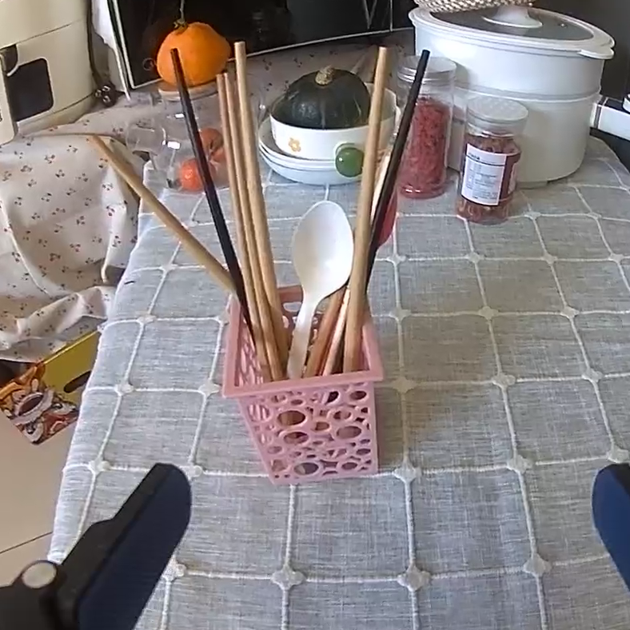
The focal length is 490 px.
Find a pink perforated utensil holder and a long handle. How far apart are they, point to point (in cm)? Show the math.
Pink perforated utensil holder: at (311, 429), depth ≈ 25.5 cm
Long handle: at (217, 270), depth ≈ 24.9 cm
Difference in the image plane ≈ 9.8 cm
Depth difference = 25.5 - 24.9 = 0.6 cm
Straight-line distance = √(difference in the image plane² + depth difference²) = √(9.8² + 0.6²) = 9.8 cm
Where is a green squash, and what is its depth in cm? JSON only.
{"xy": [328, 97], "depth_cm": 48.1}
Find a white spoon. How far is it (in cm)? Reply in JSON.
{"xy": [324, 238], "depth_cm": 24.9}
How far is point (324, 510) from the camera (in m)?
0.281
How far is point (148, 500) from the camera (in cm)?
8.8
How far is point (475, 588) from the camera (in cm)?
24.6
